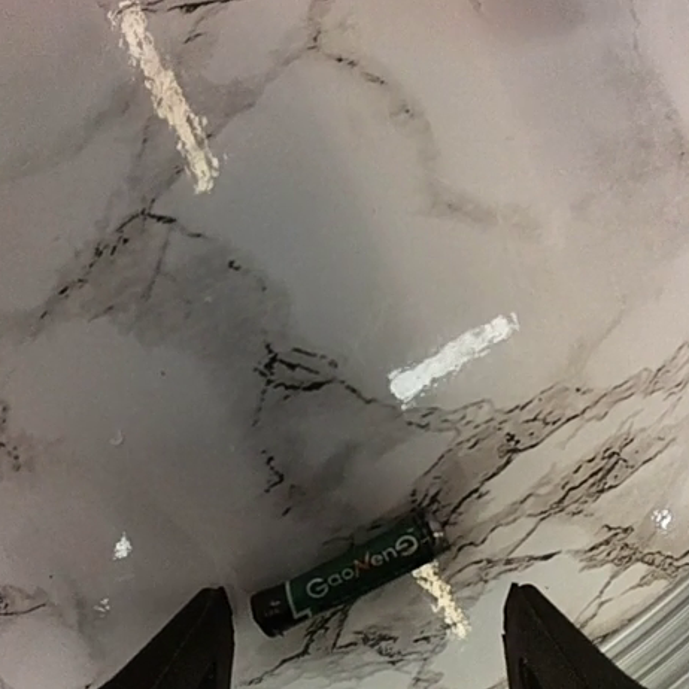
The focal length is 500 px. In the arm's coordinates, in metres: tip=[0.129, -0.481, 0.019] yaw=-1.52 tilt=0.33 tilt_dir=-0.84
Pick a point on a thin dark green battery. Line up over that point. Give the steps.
Thin dark green battery: pixel (415, 540)
Spot straight below the gripper: (364, 606)
Error right in the picture ≈ 0.011 m
Error up in the picture ≈ 0.015 m
Picture right, in the arm's axes = (cos(yaw), sin(yaw)) = (cos(-1.52), sin(-1.52)) = (0.051, -0.999)
Picture up, in the arm's axes = (-sin(yaw), cos(yaw)) = (0.999, 0.051)
Move = error right × picture right + error up × picture up = 0.011 × (0.051, -0.999) + 0.015 × (0.999, 0.051) = (0.016, -0.010) m
Goal = tip + move = (0.129, -0.481) + (0.016, -0.010) = (0.145, -0.491) m
Distance to move = √(0.016² + (-0.010)²) = 0.019 m
Lined up before moving (within 0.02 m)? 0.019 < 0.02, so yes
